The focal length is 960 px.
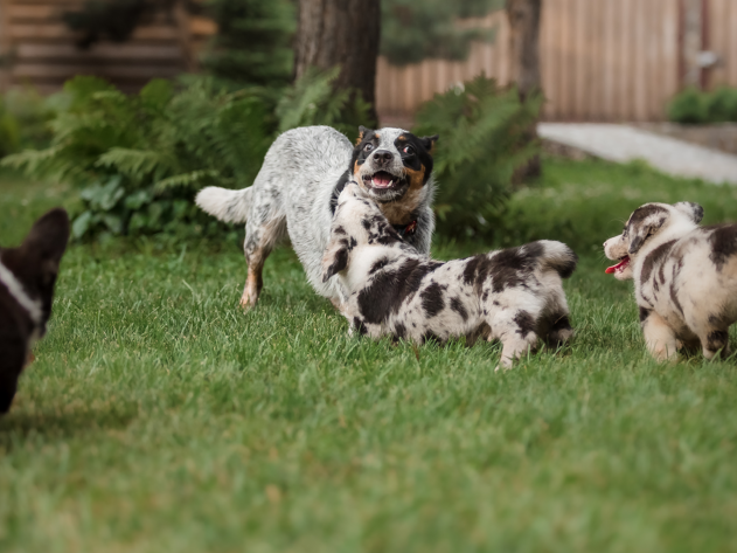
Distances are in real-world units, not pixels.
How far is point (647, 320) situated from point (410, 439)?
4.98ft

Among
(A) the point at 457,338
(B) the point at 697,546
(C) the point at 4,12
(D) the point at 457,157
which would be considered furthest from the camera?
(C) the point at 4,12

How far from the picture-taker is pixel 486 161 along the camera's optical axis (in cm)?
771

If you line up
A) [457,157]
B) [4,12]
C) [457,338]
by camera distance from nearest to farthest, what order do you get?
[457,338] < [457,157] < [4,12]

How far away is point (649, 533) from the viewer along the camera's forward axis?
6.61ft

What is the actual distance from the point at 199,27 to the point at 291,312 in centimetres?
1442

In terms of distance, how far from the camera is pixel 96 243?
7702mm

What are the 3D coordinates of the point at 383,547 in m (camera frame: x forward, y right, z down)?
(2.01, 0.03, 0.57)

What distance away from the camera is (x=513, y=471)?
2.47 meters

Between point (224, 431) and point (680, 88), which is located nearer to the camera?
point (224, 431)

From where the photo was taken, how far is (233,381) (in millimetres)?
3408

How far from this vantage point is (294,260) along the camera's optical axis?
7.12 meters

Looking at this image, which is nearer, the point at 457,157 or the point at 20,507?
the point at 20,507

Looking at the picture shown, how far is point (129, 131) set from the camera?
25.4ft

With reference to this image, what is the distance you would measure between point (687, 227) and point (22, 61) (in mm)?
16566

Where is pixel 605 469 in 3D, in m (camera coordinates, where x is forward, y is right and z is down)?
(2.43, 0.60, 0.49)

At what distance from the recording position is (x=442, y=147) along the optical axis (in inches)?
306

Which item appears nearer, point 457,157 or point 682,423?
point 682,423

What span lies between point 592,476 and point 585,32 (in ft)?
59.5

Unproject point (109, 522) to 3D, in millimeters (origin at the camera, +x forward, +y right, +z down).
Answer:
(2170, -583, 552)

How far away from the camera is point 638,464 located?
8.03 feet

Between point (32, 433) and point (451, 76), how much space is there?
17.1m

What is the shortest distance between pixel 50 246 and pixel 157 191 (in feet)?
15.4
